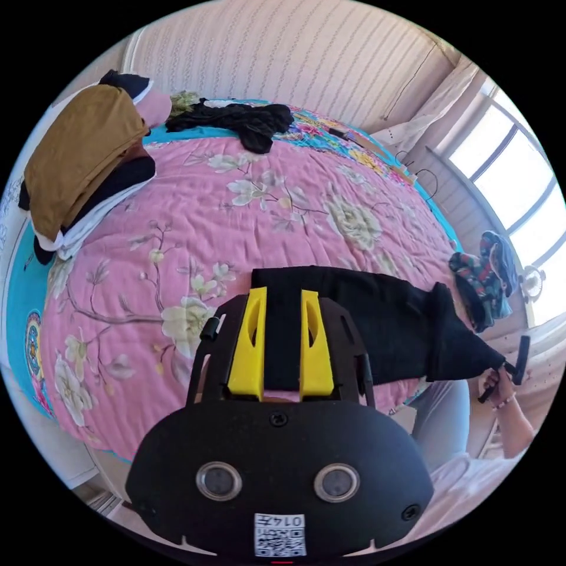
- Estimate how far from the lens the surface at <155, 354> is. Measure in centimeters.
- 17.1 cm.
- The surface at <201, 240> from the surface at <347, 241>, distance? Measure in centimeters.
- 30.2 cm.
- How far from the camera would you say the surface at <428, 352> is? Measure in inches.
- 11.5 in.
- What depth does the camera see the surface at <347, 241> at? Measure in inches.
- 14.0 in.
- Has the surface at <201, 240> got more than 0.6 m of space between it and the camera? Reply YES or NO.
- NO.
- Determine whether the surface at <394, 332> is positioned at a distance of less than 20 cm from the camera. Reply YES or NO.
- NO.
